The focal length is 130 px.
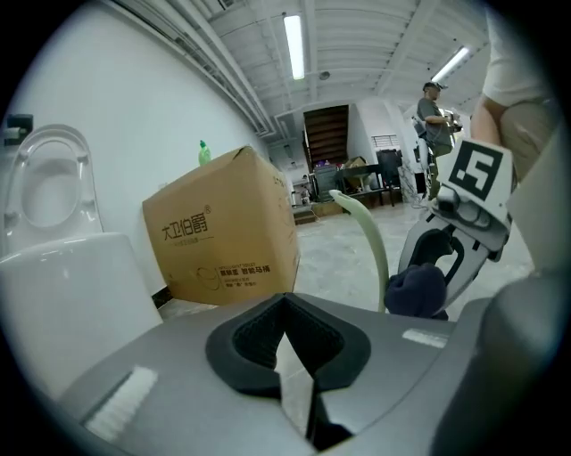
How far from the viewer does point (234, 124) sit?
6.360 ft

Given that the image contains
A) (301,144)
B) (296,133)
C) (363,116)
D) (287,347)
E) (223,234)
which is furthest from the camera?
(301,144)

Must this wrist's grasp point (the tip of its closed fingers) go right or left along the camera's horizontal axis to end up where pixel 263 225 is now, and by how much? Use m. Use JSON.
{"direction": "left", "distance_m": 0.083}

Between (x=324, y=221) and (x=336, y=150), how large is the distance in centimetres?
308.8

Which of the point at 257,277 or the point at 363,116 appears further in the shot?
the point at 363,116

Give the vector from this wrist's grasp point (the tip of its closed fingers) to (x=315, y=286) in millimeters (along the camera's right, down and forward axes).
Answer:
(142, 235, 513)

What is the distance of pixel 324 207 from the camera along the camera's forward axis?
9.514 ft

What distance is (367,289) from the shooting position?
0.488 m

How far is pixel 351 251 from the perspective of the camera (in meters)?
0.897

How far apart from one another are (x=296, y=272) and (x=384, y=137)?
449.0 centimetres

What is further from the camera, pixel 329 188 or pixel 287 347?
pixel 329 188

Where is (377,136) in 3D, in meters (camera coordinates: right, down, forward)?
(2.534, -2.502, 2.823)

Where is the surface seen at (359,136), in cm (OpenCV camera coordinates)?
(194.6, -240.6, 287.3)

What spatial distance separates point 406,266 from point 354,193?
286.8 centimetres

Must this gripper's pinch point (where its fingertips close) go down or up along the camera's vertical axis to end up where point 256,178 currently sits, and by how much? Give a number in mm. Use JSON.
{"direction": "up", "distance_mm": 225}

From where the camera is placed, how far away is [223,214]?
18.76 inches

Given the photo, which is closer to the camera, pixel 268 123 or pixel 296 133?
pixel 268 123

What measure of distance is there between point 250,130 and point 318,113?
6.123 ft

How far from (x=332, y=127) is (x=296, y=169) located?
6.384ft

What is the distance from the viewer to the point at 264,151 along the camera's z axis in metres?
3.608

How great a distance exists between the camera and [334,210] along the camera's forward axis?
2861 millimetres

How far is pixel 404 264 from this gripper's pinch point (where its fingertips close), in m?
0.152

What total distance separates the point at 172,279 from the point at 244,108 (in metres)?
2.968

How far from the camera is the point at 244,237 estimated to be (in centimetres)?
48.5

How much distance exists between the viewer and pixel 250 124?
8.853 ft

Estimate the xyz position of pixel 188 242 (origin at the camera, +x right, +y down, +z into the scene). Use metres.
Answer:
(-0.436, 0.067, 0.534)

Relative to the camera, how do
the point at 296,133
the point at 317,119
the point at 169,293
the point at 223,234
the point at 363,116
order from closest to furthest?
the point at 223,234
the point at 169,293
the point at 363,116
the point at 317,119
the point at 296,133
